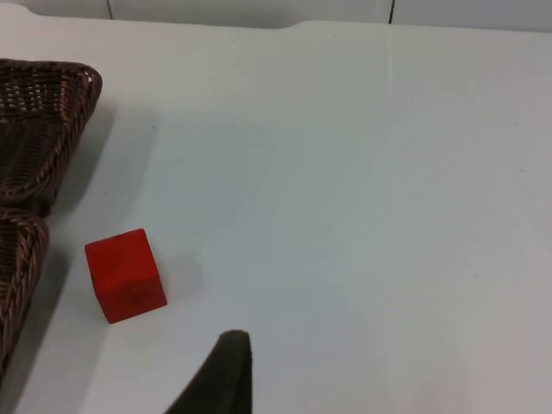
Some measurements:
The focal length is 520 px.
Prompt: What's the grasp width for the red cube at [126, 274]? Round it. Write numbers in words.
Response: Five centimetres

